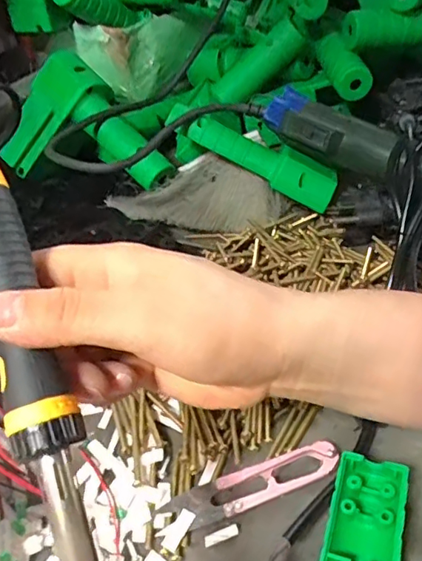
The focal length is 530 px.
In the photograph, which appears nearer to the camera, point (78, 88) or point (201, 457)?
point (201, 457)

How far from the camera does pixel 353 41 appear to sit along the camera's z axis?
0.488 metres

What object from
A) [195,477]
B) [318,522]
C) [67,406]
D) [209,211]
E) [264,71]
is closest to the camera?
[67,406]

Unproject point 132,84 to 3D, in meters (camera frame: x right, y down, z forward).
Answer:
(-0.083, -0.209, 0.569)

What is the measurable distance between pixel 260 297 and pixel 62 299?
0.070 m

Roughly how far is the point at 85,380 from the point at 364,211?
27.0 centimetres

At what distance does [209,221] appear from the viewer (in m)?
0.454

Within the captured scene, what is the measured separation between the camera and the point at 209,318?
0.605 ft

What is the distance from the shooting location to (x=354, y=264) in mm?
399

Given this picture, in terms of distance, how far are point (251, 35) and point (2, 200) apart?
0.454 m

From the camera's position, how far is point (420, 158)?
374mm

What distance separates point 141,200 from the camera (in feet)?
1.526

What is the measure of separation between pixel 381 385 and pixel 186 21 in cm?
50.6

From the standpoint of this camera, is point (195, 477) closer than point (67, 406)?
No

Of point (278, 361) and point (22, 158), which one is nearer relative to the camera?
point (278, 361)

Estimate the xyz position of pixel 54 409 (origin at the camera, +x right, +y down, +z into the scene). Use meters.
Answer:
(-0.053, 0.043, 0.182)

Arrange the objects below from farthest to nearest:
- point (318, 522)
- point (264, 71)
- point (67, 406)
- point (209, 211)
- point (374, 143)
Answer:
1. point (264, 71)
2. point (209, 211)
3. point (374, 143)
4. point (318, 522)
5. point (67, 406)

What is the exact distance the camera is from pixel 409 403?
21.8 cm

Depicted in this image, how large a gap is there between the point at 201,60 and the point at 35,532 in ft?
1.575

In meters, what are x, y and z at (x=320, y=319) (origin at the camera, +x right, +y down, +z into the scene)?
(0.042, 0.015, 0.199)

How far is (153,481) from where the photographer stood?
30.1 centimetres

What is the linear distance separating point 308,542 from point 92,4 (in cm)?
49.5

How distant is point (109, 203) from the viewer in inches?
19.19
